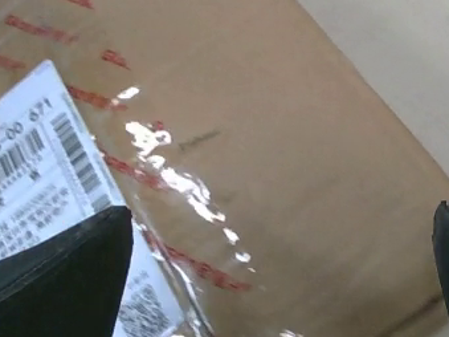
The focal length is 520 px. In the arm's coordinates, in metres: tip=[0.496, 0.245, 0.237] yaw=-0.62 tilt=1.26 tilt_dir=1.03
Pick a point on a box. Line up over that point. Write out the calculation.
Box: pixel (281, 193)
Where the gripper would land: (298, 234)
Gap right in the image ≈ -0.006 m
Gap up in the image ≈ 0.014 m
Image right, in the arm's axes = (cos(yaw), sin(yaw)) = (cos(-0.62), sin(-0.62)) = (0.814, -0.581)
Image up, in the arm's axes = (-sin(yaw), cos(yaw)) = (0.581, 0.814)
Move = gap right * image right + gap up * image up = -0.006 * (0.814, -0.581) + 0.014 * (0.581, 0.814) = (0.003, 0.015) m
Target = tip + move = (0.496, 0.245) + (0.003, 0.015) = (0.499, 0.260) m
Length of the move = sqrt(0.003^2 + 0.015^2) = 0.015 m
Lined up already (within 0.02 m)? 0.015 < 0.02, so yes
